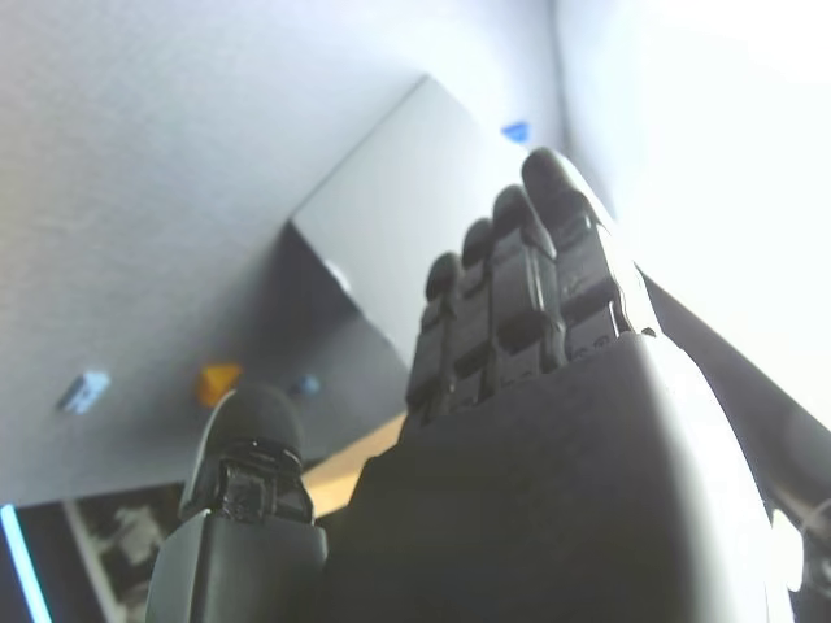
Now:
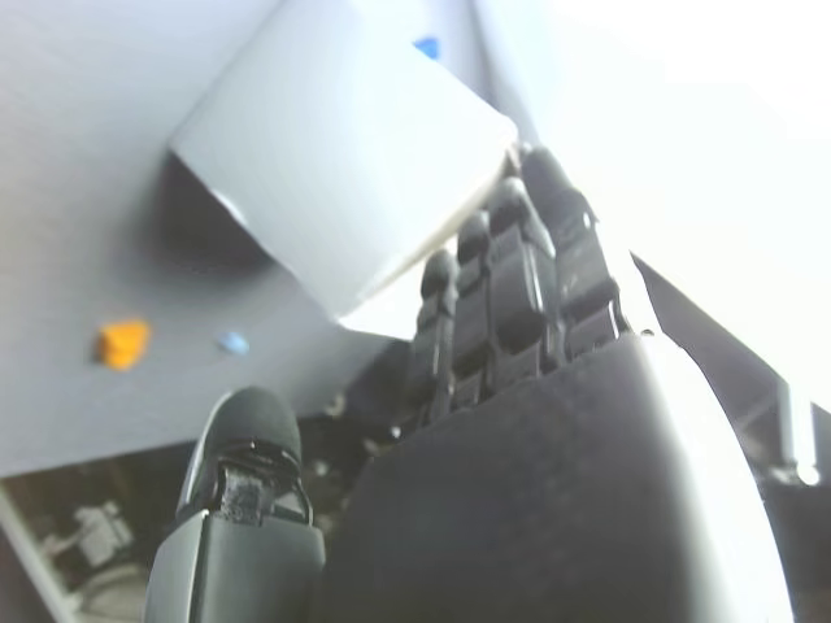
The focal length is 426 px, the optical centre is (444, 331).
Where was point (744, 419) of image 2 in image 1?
[824, 512]
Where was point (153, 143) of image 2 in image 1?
[278, 217]
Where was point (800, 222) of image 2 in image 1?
out of view
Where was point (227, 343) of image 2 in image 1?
[302, 384]
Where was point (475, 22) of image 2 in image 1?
[564, 107]
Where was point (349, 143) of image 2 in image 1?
[454, 231]
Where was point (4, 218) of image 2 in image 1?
[147, 277]
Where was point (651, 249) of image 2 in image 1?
[727, 324]
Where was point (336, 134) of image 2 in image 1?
[443, 222]
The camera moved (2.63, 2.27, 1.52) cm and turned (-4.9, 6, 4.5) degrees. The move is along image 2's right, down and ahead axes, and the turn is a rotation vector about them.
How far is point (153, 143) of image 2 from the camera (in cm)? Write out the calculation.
Same point in image 1: (278, 217)
Lens distortion: small
With the camera's turn undone = (278, 217) rotated by (4.9, -6, -4.5) degrees = (208, 187)
Parallax in x = 208 - 153 = 55 px
Pixels from centre = 208 - 444 = -236 px
Depth = (focal length * move right - pixels from centre * move ahead) / parallax = (426 * 2.63 - (-236) * 1.52) / 55 = (1120.38 - (-358.72)) / 55 = 1479.1 / 55 = 26.9 cm
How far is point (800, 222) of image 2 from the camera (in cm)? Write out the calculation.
Same point in image 1: out of view, so can't triangulate
Estimated depth: about 35.9 cm
